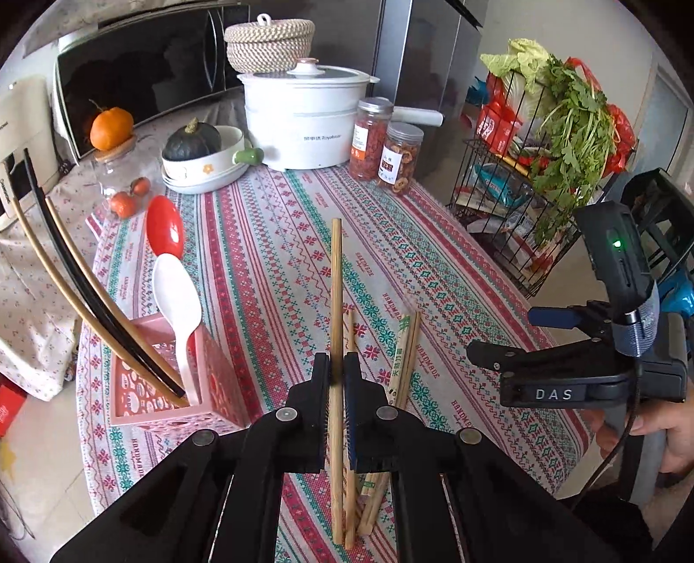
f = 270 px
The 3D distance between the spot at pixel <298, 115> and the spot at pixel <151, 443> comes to 47.4 cm.
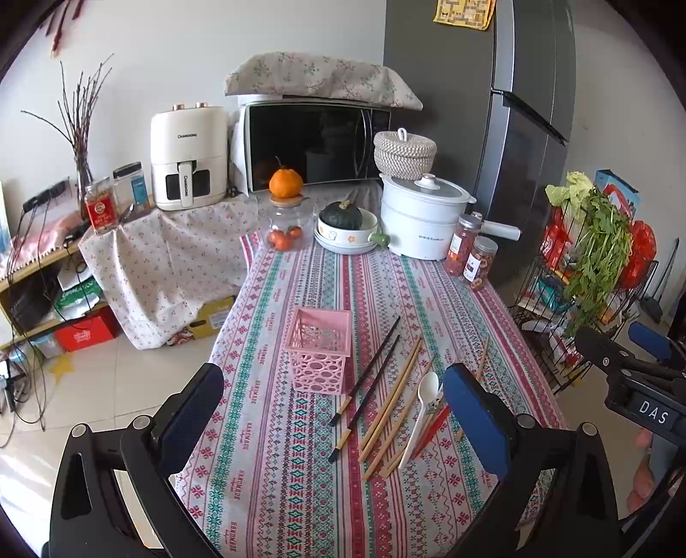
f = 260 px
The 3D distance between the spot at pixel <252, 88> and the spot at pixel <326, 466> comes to 72.7 cm.
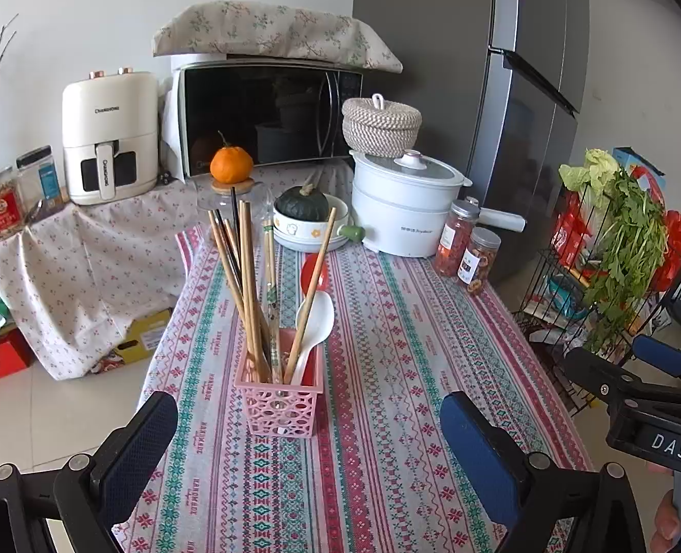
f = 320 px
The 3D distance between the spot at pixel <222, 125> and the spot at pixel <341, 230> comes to 34.5 cm.
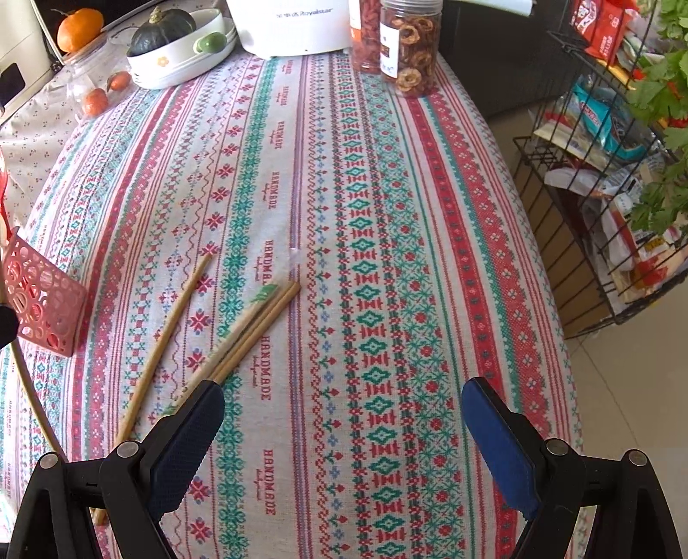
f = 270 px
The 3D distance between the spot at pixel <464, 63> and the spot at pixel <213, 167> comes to 52.0 cm.
